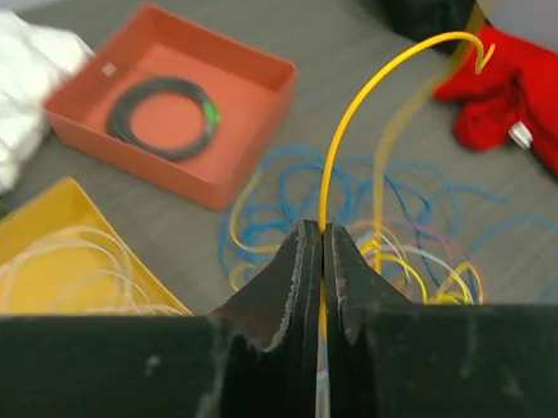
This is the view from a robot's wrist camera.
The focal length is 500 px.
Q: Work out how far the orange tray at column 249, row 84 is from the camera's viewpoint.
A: It's about 61.3 cm away.
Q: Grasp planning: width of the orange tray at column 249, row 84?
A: 20.7 cm
